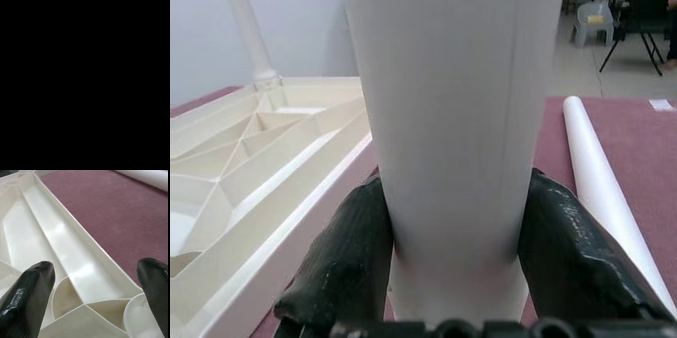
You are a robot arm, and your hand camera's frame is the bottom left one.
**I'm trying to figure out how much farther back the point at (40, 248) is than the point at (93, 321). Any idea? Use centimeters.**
around 10.2 cm

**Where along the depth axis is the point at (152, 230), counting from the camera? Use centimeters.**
around 23.0 cm

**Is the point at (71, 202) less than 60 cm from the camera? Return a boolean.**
true

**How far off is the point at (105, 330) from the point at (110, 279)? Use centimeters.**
around 5.5 cm

